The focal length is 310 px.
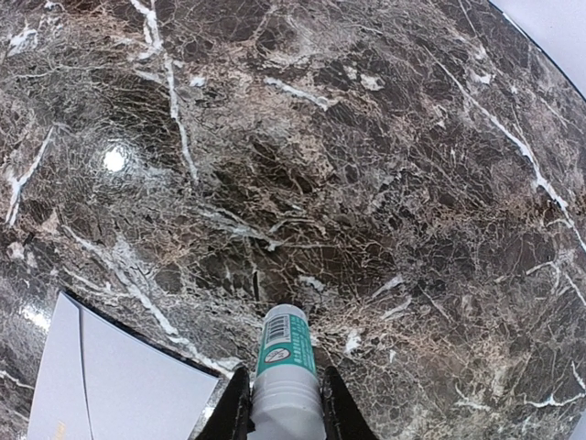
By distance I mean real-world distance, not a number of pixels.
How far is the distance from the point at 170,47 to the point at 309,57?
88 millimetres

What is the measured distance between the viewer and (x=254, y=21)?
6.94 inches

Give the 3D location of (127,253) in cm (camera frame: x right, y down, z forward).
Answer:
(-8.9, 1.9, 16.3)

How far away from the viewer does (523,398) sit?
0.201 m

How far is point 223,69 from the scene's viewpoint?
173 millimetres

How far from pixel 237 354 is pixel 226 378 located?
0.057 feet

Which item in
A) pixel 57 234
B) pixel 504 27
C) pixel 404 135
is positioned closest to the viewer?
pixel 57 234

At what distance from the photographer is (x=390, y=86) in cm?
18.7

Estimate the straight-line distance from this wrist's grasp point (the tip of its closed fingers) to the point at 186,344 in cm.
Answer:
9.4

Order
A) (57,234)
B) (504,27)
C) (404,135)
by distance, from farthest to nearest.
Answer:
(504,27) → (404,135) → (57,234)

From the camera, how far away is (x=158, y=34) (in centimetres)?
16.8

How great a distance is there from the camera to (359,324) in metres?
0.180

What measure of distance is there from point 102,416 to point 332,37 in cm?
29.4

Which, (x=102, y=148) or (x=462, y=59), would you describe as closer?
(x=102, y=148)

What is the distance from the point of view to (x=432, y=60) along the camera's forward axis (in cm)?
19.3

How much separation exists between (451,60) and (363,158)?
118 millimetres

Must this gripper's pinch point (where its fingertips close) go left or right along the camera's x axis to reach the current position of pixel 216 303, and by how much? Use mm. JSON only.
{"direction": "left", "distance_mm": 38}

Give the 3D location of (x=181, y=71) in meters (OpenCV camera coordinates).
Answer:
(-0.062, -0.090, 0.169)

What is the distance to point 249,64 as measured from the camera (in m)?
0.175

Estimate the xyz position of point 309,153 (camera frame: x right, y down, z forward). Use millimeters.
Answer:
(15, -39, 178)

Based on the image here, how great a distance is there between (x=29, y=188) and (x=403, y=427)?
11.94 inches

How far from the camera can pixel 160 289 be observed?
165mm

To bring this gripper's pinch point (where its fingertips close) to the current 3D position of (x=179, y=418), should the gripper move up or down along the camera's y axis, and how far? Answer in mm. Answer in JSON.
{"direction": "down", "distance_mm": 71}

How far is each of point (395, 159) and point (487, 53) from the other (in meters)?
0.147

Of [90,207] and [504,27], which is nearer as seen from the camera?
[90,207]

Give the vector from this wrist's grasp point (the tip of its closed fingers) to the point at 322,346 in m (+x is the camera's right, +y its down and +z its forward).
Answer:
(0.023, 0.023, 0.083)

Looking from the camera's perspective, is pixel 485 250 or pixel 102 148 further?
pixel 485 250
